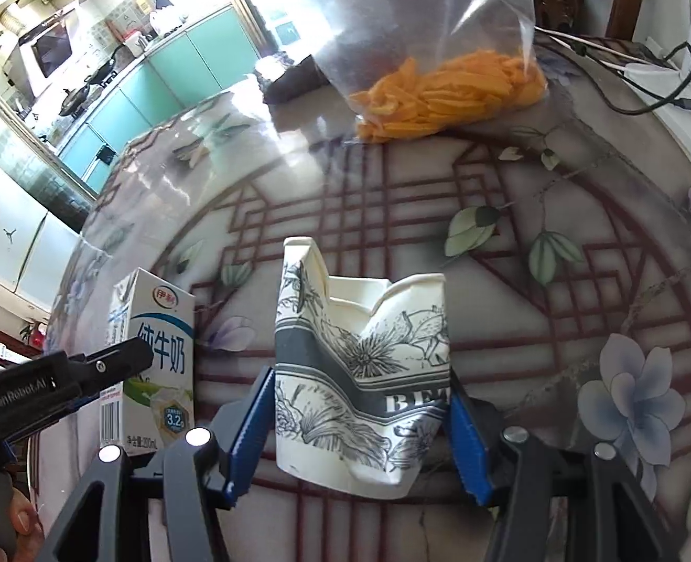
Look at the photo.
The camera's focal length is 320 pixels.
The spot at pixel (414, 49) further away than the spot at pixel (92, 325)?
No.
Camera-wise, the spot at pixel (323, 321) or the spot at pixel (127, 131), which is closer? Answer in a sentence.
Out of the spot at pixel (323, 321) and the spot at pixel (127, 131), closest to the camera is the spot at pixel (323, 321).
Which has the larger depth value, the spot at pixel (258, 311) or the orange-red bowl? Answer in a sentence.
I can't see the orange-red bowl here.
depth from camera for the crumpled paper cup
Answer in a sentence.
Looking through the camera, the crumpled paper cup is about 10.3 centimetres away.
